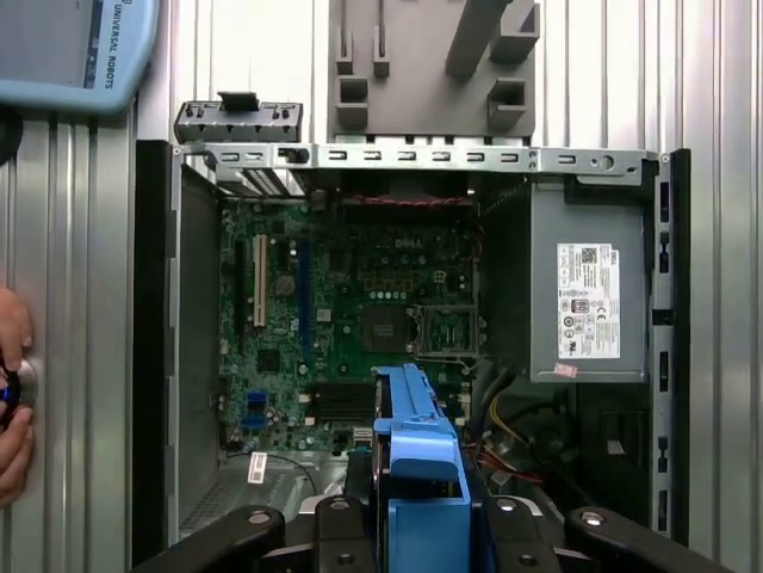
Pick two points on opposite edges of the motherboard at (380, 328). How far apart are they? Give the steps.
Actual size ≈ 24.6 cm
Edges: (221, 325), (482, 331)
Size in the image = √((482 − 221)² + (331 − 325)²) = 261 px
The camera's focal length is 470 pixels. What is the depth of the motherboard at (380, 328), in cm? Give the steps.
Depth = focal length × actual size ÷ size in the image = 470 × 24.6 ÷ 261 = 44.3 cm
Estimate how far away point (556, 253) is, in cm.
31.7
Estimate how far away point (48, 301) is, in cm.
46.5
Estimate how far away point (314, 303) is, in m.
0.453
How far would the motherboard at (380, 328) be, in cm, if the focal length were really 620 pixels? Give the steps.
Depth = focal length × actual size ÷ size in the image = 620 × 24.6 ÷ 261 = 58.4 cm
